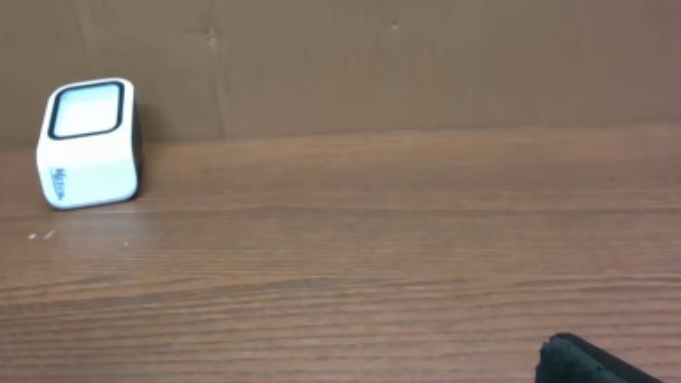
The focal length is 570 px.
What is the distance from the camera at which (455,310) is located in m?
0.382

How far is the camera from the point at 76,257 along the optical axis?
1.476 feet

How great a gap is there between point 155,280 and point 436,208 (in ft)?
0.769

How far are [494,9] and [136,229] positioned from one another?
0.398m

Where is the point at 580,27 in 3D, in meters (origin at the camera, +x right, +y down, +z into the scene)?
(0.229, -0.160, 0.572)

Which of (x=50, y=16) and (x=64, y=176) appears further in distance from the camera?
(x=50, y=16)

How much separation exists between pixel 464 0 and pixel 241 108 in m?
0.258

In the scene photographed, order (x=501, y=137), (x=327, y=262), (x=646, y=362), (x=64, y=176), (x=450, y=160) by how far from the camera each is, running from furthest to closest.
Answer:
(x=501, y=137) > (x=450, y=160) > (x=64, y=176) > (x=327, y=262) > (x=646, y=362)

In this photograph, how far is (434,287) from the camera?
40.2cm

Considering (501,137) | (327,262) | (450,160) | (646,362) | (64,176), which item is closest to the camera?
(646,362)

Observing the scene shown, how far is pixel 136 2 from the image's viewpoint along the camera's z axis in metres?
0.576

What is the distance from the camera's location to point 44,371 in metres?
0.344

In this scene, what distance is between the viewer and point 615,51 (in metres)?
0.582

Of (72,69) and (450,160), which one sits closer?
(450,160)

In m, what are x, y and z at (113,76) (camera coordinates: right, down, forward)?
(-0.260, -0.131, 0.618)

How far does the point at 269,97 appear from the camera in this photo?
2.042 ft

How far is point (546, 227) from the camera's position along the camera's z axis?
18.11 inches

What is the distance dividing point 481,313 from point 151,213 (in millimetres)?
295

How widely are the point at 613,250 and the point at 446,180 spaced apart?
14.9cm

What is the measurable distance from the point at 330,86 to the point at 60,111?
281 millimetres

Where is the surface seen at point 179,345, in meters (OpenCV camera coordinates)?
(-0.103, 0.098, 0.361)

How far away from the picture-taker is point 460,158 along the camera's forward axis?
56.6 cm

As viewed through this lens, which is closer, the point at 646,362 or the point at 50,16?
the point at 646,362
